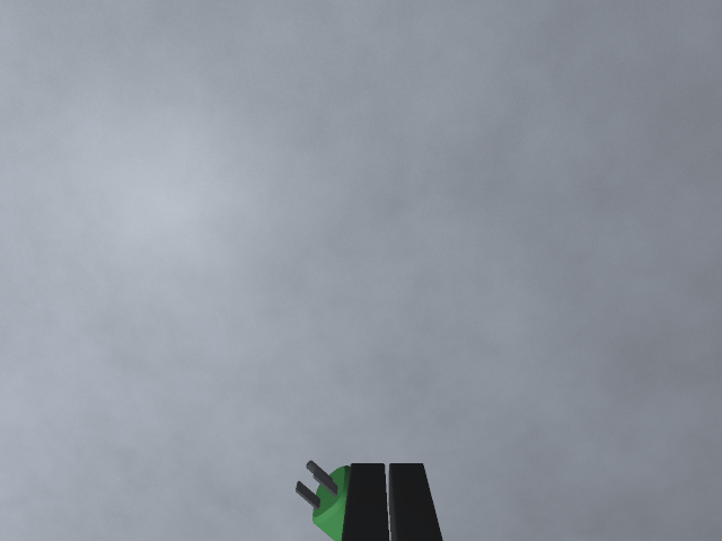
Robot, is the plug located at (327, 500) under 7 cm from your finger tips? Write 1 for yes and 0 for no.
0

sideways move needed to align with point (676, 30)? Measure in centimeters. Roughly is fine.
Right by 12 cm

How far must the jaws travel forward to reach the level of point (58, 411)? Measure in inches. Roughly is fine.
5 in

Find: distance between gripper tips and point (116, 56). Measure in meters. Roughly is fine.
0.20 m

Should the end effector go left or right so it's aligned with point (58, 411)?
Left

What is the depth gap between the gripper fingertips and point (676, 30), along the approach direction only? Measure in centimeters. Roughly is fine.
11 cm

